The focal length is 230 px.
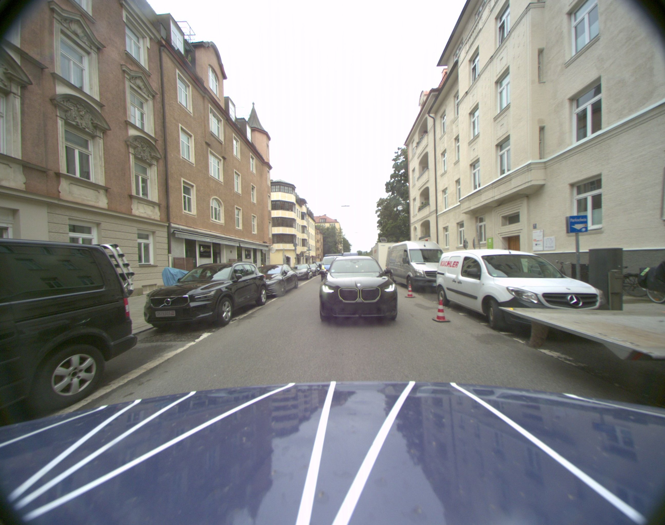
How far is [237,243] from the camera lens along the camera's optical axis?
68.4ft

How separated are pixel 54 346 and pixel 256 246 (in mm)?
23576

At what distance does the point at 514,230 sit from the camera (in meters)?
13.0

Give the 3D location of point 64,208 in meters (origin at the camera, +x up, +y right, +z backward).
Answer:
(1.97, -9.41, -8.15)

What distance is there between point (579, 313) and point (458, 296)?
2.51 m

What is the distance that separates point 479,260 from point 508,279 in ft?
4.20

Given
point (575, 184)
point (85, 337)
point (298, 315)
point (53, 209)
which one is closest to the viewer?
point (85, 337)

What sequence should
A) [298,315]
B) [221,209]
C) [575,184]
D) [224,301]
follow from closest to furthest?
[224,301]
[298,315]
[575,184]
[221,209]

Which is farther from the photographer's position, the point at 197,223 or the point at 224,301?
the point at 197,223

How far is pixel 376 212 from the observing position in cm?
4818

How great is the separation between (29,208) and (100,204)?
7.53ft

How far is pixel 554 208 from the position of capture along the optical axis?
10.5 meters

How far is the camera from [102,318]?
3.13 meters

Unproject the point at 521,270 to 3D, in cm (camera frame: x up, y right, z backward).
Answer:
(-15, 493, -615)

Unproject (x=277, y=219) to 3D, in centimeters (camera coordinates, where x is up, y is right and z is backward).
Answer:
(880, -1084, -4466)

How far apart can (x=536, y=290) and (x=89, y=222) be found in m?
14.4

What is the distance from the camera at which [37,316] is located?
2453 mm

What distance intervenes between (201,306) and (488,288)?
6356mm

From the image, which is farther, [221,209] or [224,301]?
[221,209]

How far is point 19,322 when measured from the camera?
7.51 ft

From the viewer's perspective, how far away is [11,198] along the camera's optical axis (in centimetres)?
681

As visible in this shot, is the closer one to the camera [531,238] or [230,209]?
[531,238]

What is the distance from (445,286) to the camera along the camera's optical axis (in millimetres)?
7196
